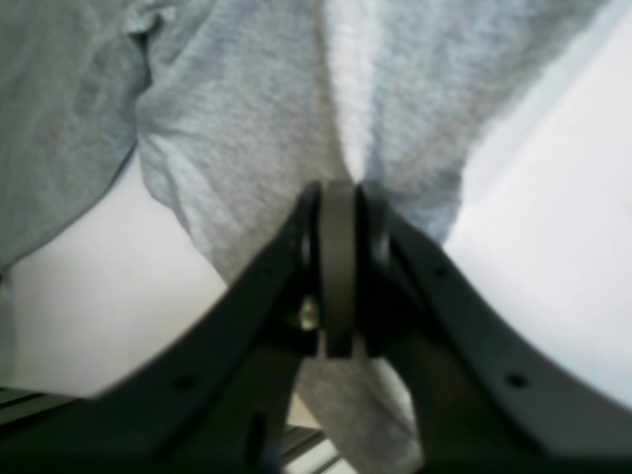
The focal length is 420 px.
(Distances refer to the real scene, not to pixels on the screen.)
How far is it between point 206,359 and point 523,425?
45 millimetres

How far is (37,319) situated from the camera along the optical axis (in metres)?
0.38

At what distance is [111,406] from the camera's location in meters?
0.06

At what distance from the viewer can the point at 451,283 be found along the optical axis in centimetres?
7.8

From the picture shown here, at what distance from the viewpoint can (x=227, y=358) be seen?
0.212 ft

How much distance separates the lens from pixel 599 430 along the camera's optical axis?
0.05 m

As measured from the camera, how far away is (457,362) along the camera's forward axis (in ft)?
0.21

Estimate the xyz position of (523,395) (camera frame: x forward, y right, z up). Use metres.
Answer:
(0.053, 0.028, -0.021)

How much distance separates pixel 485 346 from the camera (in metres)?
0.06

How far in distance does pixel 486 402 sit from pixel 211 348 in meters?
0.04

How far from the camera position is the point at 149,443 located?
0.05m

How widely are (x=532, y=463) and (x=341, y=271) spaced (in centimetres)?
5.8

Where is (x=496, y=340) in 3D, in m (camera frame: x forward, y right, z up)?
(0.063, 0.029, -0.016)
